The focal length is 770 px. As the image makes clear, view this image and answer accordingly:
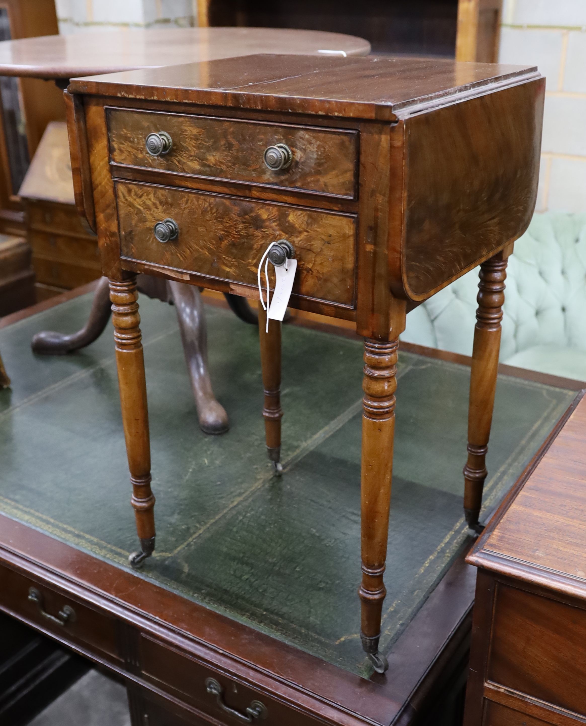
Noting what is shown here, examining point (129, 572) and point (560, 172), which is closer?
point (129, 572)

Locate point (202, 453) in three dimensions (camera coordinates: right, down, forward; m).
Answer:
(-0.19, 0.19, 1.63)

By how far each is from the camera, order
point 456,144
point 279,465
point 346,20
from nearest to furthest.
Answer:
point 456,144 → point 279,465 → point 346,20

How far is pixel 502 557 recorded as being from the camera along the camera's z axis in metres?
0.82

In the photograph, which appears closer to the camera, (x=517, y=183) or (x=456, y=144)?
(x=456, y=144)

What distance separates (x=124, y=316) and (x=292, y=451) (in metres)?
0.61

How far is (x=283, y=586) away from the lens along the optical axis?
4.11 feet

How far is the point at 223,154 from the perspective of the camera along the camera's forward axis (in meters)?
0.95

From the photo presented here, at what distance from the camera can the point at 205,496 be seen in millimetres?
1484

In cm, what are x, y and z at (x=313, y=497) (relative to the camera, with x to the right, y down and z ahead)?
(4, 26, 148)

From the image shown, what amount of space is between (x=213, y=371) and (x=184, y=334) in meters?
0.17

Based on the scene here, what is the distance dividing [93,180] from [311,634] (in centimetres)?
73

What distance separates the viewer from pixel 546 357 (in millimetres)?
2008

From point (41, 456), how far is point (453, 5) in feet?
5.78

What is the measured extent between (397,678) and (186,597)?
1.17 ft

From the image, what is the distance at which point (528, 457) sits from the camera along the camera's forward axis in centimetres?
157

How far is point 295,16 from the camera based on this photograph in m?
2.66

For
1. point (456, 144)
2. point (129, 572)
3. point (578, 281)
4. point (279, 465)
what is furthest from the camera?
point (578, 281)

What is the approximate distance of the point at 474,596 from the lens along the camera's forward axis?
1.07 meters

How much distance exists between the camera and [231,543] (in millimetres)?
1357

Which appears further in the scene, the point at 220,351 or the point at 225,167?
the point at 220,351

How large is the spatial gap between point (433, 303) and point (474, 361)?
941 millimetres

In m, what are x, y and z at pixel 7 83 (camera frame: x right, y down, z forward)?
(-1.19, -1.16, 3.22)
